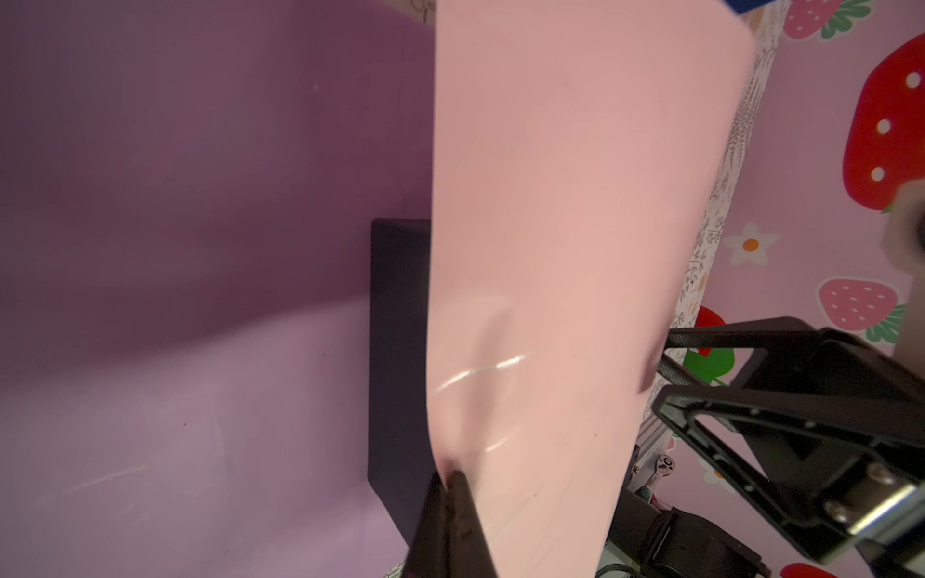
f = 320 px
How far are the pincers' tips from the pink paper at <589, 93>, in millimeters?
99 millimetres from the fingertips.

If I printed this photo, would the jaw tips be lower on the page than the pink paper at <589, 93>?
Yes.

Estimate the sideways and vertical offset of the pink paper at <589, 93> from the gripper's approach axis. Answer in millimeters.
Go 29 millimetres to the right and 94 millimetres up.

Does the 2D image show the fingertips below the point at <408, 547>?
No.

